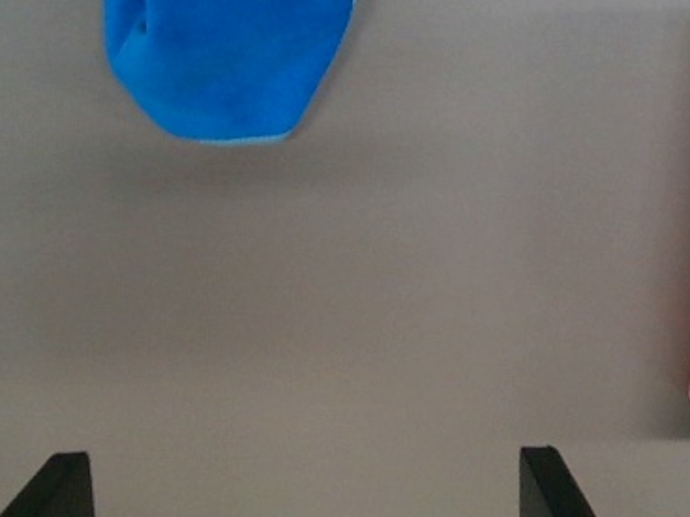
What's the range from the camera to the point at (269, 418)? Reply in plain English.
Estimated at 589 millimetres.
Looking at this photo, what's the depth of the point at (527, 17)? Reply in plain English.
The camera is 442 millimetres from the point at (527, 17).
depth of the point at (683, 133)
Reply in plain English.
Close to 471 millimetres.
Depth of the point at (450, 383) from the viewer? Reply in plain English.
Close to 567 millimetres.
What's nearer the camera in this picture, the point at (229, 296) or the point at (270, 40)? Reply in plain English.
The point at (270, 40), I think.
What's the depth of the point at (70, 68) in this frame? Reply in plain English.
It's 472 millimetres away.
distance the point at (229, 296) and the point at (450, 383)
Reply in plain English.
The distance is about 181 millimetres.
